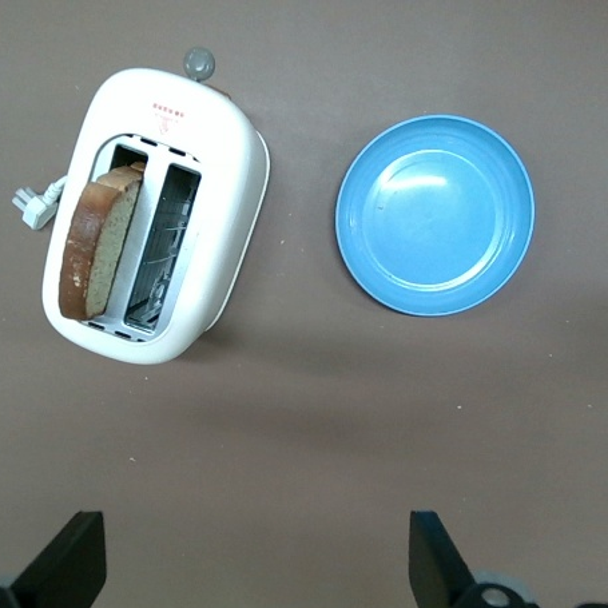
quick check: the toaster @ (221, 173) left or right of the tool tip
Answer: left
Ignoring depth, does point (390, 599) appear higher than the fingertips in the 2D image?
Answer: no
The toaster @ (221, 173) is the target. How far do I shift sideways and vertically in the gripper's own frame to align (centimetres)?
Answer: left: 4, up: 16
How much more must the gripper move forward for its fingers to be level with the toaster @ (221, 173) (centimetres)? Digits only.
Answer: 23
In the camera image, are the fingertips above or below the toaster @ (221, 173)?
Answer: below
